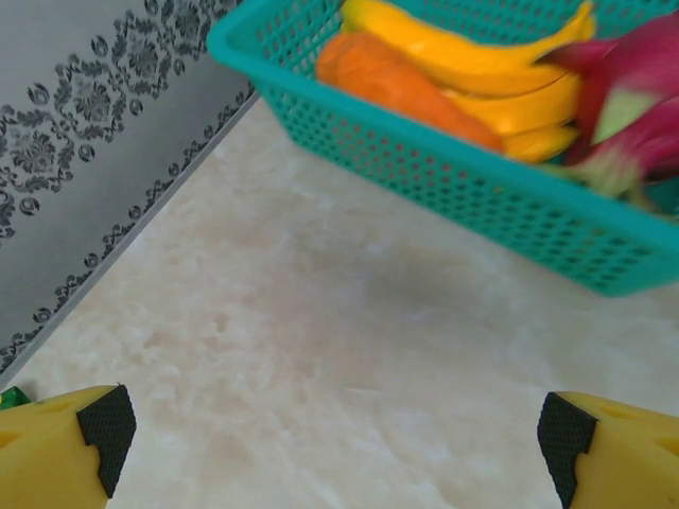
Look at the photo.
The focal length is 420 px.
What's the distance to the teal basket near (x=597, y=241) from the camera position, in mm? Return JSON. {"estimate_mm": 213}
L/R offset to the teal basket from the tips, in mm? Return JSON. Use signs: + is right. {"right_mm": 135}
